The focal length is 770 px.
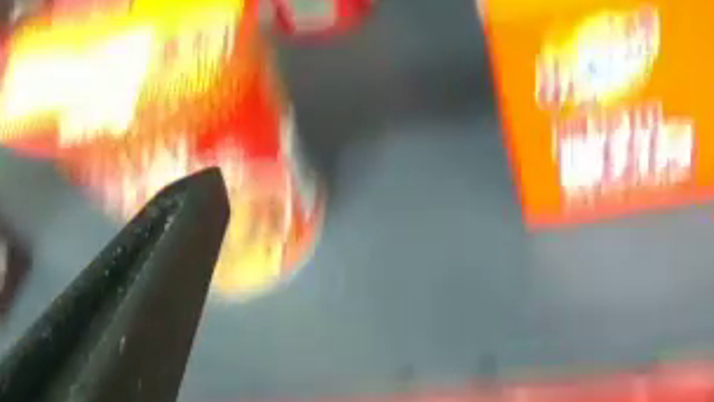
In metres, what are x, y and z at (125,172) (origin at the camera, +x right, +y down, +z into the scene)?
(-0.073, -0.008, 0.262)

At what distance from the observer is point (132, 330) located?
9.2 cm

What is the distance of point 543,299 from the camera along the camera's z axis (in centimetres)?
27.5

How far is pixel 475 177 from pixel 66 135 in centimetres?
15.8

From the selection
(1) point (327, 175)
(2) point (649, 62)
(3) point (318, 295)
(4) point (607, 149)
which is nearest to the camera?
(2) point (649, 62)

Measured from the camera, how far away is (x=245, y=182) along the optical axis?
0.281 meters

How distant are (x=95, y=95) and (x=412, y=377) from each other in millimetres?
139

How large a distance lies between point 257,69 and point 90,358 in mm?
187

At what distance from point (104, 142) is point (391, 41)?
197 millimetres

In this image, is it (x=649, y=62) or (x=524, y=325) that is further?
(x=524, y=325)

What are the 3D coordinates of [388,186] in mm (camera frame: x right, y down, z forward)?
(15, -6, 336)

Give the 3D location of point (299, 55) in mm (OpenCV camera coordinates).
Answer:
(-28, -76, 423)

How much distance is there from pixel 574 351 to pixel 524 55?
101mm

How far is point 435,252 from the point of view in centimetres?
30.5

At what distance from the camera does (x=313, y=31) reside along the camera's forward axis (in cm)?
42.3

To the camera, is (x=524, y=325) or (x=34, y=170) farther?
(x=34, y=170)

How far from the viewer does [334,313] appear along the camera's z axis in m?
0.302

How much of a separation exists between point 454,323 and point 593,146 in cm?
8.1

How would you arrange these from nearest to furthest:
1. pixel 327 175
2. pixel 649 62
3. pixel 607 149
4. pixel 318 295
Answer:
1. pixel 649 62
2. pixel 607 149
3. pixel 318 295
4. pixel 327 175

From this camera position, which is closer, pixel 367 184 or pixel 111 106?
pixel 111 106

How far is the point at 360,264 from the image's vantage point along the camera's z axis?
1.027 feet

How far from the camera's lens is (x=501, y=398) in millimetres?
256

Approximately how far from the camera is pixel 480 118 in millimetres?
348
